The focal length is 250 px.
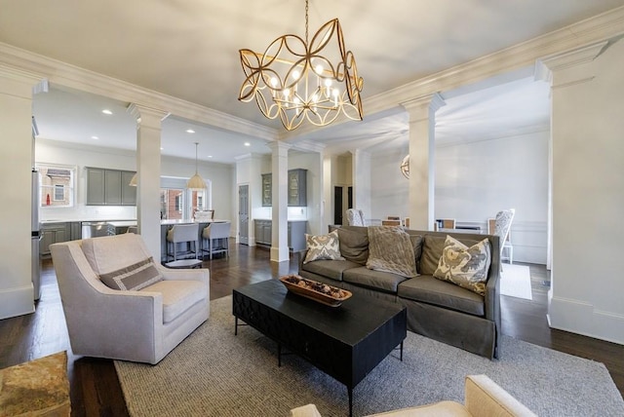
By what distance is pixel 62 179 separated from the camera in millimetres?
6602

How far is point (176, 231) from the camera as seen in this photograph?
515 centimetres

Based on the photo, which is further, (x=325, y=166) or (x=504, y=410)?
(x=325, y=166)

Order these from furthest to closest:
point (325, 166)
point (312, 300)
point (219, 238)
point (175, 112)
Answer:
point (325, 166)
point (219, 238)
point (175, 112)
point (312, 300)

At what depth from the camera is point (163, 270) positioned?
272 cm

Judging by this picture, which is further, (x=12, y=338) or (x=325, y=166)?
(x=325, y=166)

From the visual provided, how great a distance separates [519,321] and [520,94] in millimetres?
3296

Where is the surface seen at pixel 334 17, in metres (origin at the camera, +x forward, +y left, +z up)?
(2.25, -0.21, 1.72)

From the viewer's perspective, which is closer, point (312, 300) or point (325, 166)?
point (312, 300)

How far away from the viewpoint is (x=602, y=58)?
2381 mm

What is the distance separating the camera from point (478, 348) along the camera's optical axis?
211 centimetres

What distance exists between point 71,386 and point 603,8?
16.9 ft

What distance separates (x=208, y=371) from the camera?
75.6 inches

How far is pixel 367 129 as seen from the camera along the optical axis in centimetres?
540

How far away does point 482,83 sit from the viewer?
3.00 m

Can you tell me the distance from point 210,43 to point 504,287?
202 inches

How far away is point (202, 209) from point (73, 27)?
7.35m

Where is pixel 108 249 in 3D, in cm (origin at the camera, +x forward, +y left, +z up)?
(233, 189, -38)

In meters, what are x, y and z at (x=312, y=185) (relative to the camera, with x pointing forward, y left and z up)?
(7.25, -0.01, 0.66)

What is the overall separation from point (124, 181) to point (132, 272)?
6512 mm

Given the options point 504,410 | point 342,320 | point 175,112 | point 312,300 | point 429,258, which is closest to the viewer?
point 504,410

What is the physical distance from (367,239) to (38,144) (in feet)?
27.2

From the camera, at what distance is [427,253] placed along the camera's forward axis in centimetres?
289
